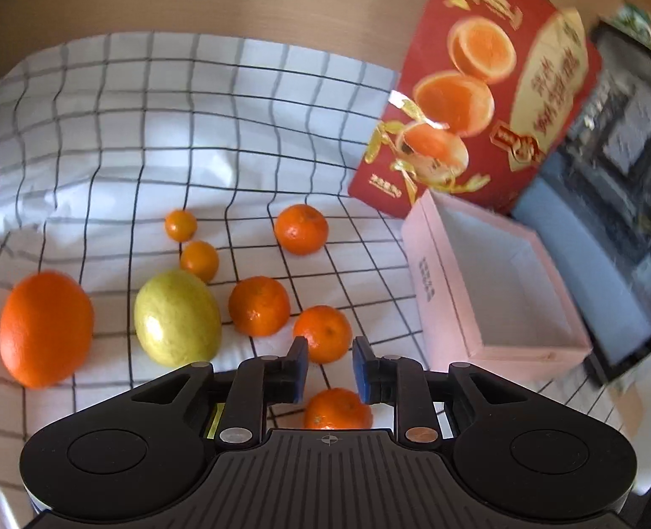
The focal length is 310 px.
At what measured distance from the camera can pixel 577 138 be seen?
1.217 feet

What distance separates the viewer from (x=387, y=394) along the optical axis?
0.10m

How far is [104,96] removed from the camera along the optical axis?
209 mm

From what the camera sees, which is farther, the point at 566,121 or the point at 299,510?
the point at 566,121

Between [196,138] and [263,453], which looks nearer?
[263,453]

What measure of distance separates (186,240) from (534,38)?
0.42 metres

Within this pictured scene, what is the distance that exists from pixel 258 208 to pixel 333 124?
0.474ft

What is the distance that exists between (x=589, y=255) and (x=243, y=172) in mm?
461

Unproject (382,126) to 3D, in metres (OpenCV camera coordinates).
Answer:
(0.064, -0.155, 0.327)

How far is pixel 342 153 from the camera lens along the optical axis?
382mm

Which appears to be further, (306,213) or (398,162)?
(398,162)

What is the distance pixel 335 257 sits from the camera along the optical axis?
319 mm

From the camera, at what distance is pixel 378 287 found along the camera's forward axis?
12.22 inches

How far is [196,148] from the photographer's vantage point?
26.2 cm

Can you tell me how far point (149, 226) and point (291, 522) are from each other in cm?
28.2

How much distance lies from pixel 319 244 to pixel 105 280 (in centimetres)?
19.5

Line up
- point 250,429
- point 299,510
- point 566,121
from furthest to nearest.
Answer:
point 566,121 → point 250,429 → point 299,510

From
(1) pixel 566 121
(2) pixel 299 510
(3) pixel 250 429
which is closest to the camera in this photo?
(2) pixel 299 510

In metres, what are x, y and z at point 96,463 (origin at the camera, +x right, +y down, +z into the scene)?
(-0.046, 0.040, 0.041)

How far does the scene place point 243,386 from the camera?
0.267 feet

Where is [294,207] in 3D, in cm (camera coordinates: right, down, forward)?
(-2.8, -5.2, 28.6)

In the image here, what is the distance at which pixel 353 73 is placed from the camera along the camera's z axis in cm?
31.7

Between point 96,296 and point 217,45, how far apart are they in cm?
26.0
